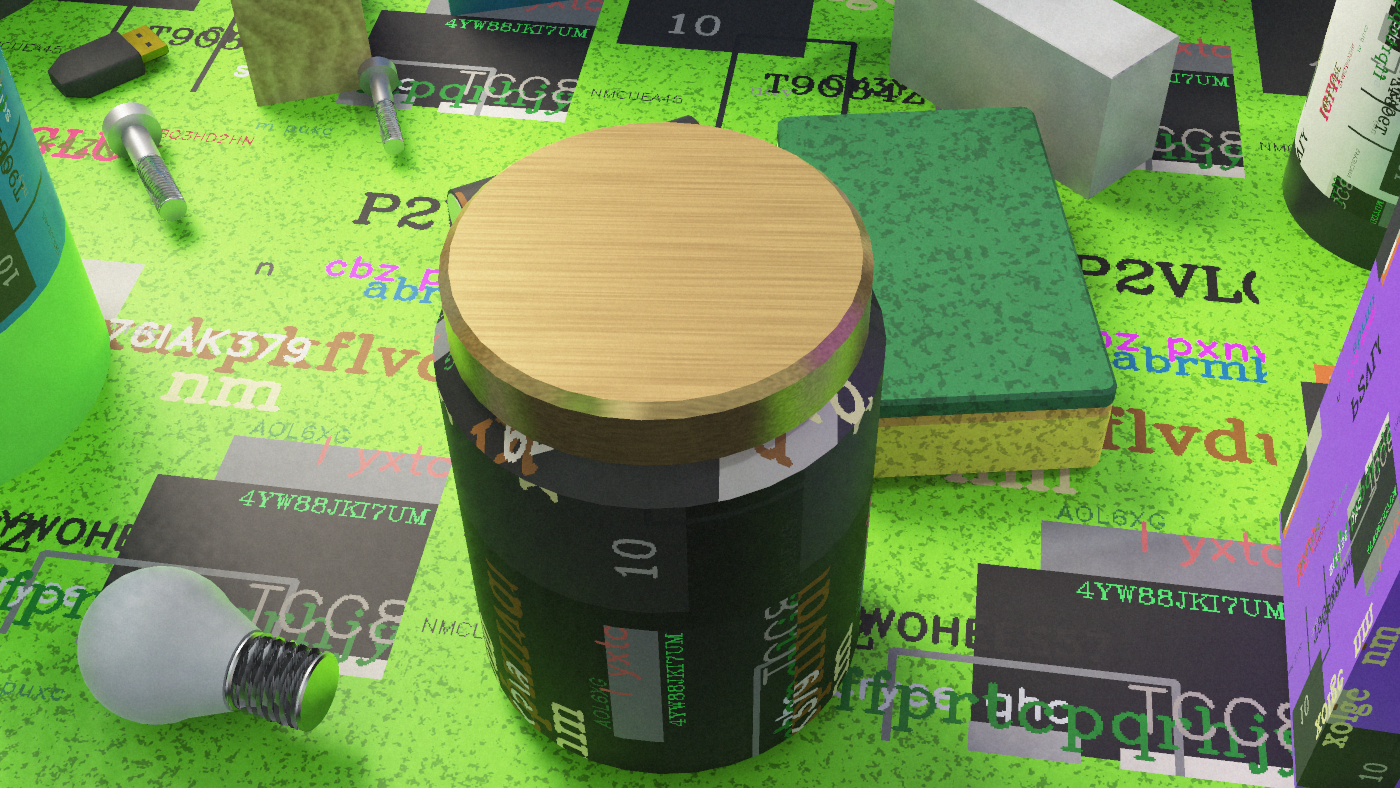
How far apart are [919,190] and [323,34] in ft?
0.600

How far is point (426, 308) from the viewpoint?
43.7 centimetres

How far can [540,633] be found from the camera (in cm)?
31.3

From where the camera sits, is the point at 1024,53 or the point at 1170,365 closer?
the point at 1170,365

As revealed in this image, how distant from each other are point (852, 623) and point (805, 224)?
9.1cm

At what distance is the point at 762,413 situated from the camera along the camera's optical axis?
26.9 cm

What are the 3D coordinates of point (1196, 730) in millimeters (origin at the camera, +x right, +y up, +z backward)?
(103, -70, -348)

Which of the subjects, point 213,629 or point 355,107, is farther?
point 355,107

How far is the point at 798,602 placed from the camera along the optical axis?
30.8cm

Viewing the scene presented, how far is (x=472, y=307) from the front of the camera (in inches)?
10.98

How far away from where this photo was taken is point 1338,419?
34.1 centimetres

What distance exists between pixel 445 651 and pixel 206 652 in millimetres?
53

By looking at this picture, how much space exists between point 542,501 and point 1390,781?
0.178 meters

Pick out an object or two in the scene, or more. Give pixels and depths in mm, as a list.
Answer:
- bolt (381, 89): 487 mm
- sponge (969, 290): 399 mm

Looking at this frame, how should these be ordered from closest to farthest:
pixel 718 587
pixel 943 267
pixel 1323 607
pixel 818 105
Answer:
1. pixel 718 587
2. pixel 1323 607
3. pixel 943 267
4. pixel 818 105

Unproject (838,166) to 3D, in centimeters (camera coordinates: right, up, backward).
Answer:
(3.6, 5.8, -43.1)

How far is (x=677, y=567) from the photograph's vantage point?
287 mm

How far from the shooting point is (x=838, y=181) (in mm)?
427
